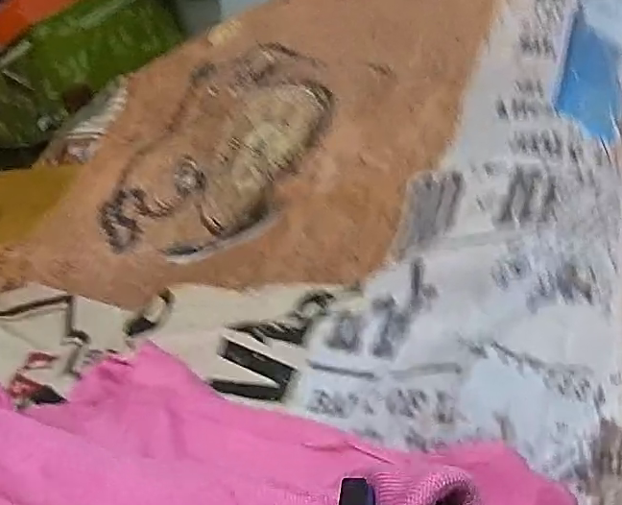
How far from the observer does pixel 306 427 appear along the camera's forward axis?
0.588 feet

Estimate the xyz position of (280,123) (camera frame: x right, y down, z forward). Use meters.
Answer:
(-0.024, -0.100, 0.453)

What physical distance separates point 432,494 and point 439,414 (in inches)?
3.44

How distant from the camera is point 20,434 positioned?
0.180 metres

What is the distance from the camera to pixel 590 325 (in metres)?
0.177

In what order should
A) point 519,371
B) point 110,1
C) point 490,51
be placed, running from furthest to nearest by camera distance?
point 110,1
point 490,51
point 519,371

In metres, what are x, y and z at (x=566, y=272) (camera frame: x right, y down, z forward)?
(0.092, 0.005, 0.201)

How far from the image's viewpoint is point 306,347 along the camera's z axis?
0.797ft

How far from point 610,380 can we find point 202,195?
374 millimetres

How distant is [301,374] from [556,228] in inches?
4.65

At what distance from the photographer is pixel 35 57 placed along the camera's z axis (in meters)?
1.273

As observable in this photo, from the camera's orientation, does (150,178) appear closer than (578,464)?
No

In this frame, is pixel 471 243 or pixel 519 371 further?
pixel 471 243

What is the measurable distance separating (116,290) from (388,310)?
0.886 feet

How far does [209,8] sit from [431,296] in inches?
59.51

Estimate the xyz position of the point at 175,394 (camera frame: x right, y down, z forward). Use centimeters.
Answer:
(-5.2, 5.2, 21.7)

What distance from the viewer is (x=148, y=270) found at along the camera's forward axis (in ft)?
1.472

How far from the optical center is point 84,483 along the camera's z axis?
16.0 cm

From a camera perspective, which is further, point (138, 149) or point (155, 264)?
point (138, 149)

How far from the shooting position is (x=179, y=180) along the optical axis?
50.1cm

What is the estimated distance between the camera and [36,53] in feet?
4.157

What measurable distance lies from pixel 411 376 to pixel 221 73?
40.8 cm

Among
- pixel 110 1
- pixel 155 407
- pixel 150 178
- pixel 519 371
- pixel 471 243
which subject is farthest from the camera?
pixel 110 1
